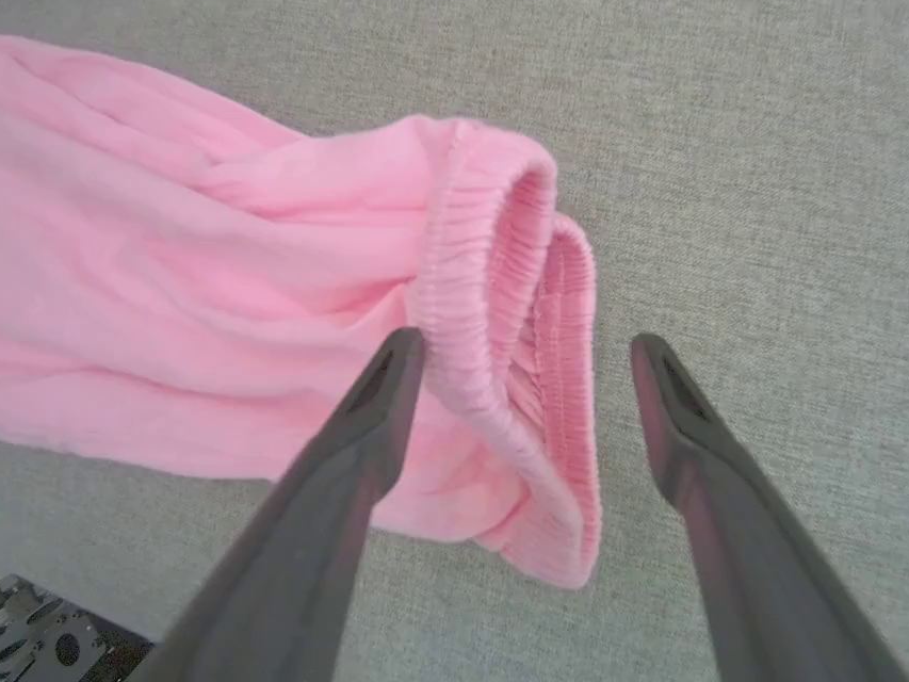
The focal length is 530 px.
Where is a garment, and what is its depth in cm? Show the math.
Pixel: (129, 268)
Opposite edges: (176, 473), (257, 114)
Apparent span = sqrt((257 - 176)**2 + (473 - 114)**2) = 368 px
Physical span ~ 12.7 cm
Distance from the camera = focal length * physical span / apparent span = 530 * 12.7 / 368 = 18.3 cm
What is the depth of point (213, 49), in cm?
18.6
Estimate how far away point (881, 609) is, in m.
0.14
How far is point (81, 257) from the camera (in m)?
0.18
